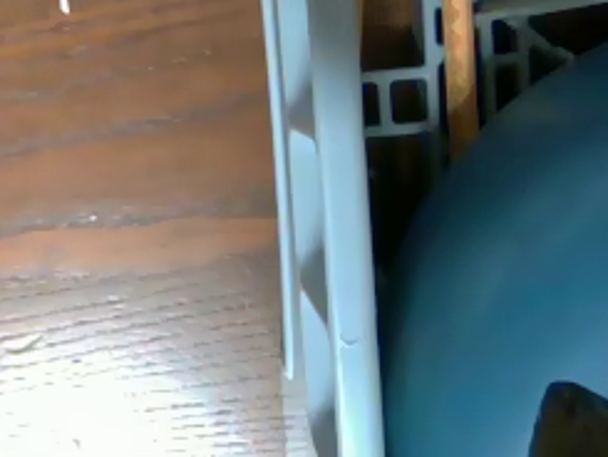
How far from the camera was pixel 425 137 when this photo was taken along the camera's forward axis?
9.44 inches

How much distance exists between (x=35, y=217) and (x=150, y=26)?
7.3 cm

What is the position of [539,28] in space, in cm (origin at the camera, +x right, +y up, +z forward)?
(6.4, 5.7, 24.2)

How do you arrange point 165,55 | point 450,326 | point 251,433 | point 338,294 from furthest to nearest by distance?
point 251,433
point 165,55
point 450,326
point 338,294

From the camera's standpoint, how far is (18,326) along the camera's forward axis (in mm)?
261

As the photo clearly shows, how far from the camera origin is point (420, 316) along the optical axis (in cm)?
19.8

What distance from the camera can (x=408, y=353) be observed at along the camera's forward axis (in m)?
0.199

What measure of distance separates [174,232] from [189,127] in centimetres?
3.4

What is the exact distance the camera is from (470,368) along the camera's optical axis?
184 millimetres

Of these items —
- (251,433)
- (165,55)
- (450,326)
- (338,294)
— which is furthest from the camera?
(251,433)

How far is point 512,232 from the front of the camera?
183mm

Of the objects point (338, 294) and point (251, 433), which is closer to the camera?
point (338, 294)

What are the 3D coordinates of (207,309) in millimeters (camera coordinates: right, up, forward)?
(-32, -26, 266)

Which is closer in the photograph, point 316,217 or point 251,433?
point 316,217

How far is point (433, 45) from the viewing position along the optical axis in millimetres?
235

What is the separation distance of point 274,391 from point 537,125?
0.411ft

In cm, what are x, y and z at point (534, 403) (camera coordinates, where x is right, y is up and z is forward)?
(4.4, -3.4, 17.5)

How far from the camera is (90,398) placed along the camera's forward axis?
0.268 meters

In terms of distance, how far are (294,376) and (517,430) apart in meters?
0.087

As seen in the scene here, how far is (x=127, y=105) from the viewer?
250 mm

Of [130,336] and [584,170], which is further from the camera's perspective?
[130,336]

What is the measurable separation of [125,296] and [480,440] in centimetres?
12.5

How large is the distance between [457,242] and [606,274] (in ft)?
0.109
